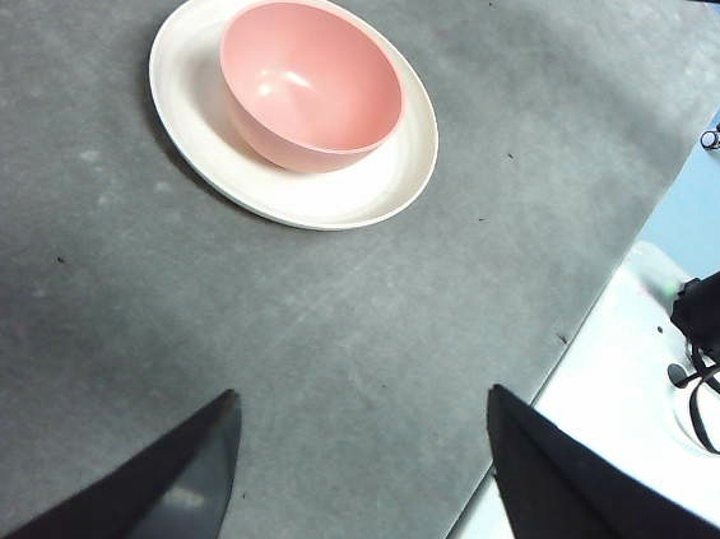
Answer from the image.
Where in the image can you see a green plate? Not in view
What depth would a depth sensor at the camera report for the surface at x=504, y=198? 46.3 cm
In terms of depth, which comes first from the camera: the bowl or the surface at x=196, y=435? The surface at x=196, y=435
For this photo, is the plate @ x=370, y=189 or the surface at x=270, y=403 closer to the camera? The surface at x=270, y=403
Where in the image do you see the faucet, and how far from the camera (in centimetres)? Faucet not visible
